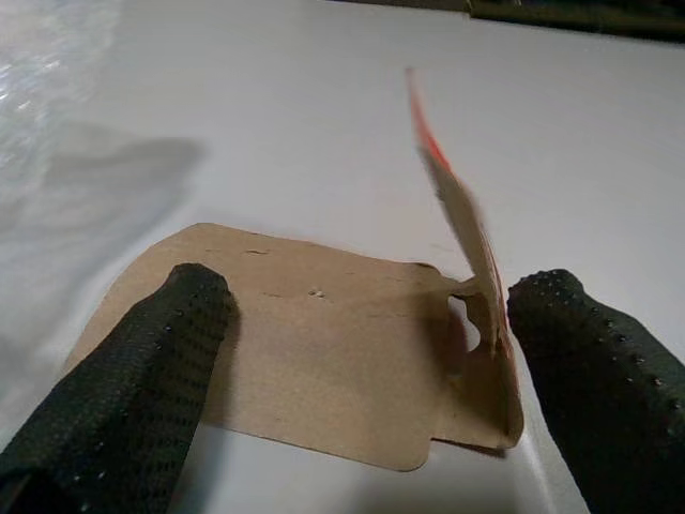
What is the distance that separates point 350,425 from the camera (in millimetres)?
91

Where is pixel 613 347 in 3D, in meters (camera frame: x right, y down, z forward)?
(0.043, 0.015, 0.068)

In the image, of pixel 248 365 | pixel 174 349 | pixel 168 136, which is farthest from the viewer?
pixel 168 136

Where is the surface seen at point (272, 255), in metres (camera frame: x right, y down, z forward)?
(-0.020, 0.001, 0.124)

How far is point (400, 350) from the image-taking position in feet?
0.342

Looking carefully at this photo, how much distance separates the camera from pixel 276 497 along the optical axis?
82 mm

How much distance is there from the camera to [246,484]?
0.271 feet

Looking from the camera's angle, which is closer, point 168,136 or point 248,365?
point 248,365

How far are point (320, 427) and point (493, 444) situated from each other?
4.1cm

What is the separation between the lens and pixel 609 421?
0.223 ft

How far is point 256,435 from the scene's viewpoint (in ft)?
0.291

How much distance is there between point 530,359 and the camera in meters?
0.087

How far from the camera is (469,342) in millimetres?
107

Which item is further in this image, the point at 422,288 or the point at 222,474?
the point at 422,288

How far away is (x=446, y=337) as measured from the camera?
107 mm

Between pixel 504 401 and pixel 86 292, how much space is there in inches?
4.19

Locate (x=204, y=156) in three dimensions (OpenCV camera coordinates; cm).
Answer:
(-5.2, -3.6, 16.2)

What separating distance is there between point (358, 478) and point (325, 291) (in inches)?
1.83

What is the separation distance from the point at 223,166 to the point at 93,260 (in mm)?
58

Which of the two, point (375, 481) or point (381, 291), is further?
point (381, 291)

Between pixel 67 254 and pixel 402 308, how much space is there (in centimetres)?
9.4

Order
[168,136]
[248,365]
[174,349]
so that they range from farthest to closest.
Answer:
[168,136] > [248,365] > [174,349]

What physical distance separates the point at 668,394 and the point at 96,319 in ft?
0.377
